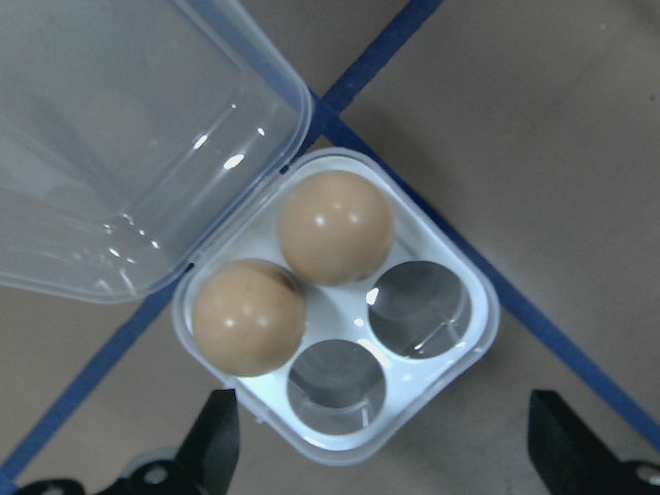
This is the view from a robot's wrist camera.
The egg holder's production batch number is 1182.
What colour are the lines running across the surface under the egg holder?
Blue
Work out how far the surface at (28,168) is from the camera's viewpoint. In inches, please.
approximately 8.4 inches
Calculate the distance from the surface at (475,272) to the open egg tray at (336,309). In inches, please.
approximately 2.3 inches
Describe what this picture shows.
An open plastic egg holder with a clear lid and two brown eggs in its four slots sits on a greyish surface with blue lines, with dark gripper fingers at the bottom edge.
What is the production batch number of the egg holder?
The egg holder's production batch number is 1182.
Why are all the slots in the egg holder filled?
They aren't; two slots are empty.
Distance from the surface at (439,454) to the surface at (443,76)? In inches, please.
approximately 6.9 inches
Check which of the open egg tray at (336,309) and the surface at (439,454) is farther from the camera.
the surface at (439,454)
